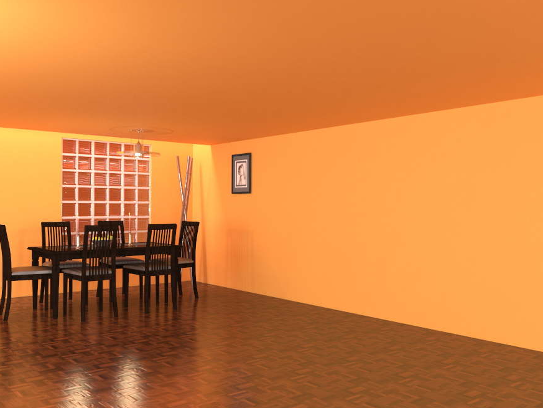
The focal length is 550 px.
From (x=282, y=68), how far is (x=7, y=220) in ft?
13.3

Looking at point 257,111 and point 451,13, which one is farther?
point 257,111

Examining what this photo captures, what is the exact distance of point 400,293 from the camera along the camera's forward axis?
4579 mm

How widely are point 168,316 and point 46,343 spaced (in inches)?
46.2

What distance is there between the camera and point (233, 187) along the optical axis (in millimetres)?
6427

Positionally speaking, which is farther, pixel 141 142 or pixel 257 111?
pixel 141 142

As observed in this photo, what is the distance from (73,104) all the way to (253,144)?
2418mm

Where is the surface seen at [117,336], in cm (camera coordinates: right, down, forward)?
(-113, 98, 408)

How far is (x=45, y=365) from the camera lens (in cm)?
335

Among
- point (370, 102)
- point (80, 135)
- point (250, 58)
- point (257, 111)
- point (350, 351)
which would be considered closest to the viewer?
point (250, 58)

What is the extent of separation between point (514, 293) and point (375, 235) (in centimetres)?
130

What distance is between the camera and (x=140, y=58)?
2809 mm

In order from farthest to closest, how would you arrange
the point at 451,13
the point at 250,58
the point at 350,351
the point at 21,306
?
the point at 21,306
the point at 350,351
the point at 250,58
the point at 451,13

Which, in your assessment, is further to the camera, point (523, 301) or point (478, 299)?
point (478, 299)

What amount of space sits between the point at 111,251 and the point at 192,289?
1586 mm

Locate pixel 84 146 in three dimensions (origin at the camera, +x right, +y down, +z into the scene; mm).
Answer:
(-2124, -659, 6299)

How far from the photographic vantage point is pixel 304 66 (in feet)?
9.68

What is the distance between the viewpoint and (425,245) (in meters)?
4.39

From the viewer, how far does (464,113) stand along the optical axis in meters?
4.13

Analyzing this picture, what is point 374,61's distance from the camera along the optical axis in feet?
9.32

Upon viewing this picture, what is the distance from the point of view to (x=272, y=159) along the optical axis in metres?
5.90

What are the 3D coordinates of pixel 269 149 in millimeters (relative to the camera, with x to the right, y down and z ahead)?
(-20, -583, 5936)

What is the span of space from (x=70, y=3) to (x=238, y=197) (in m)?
4.39
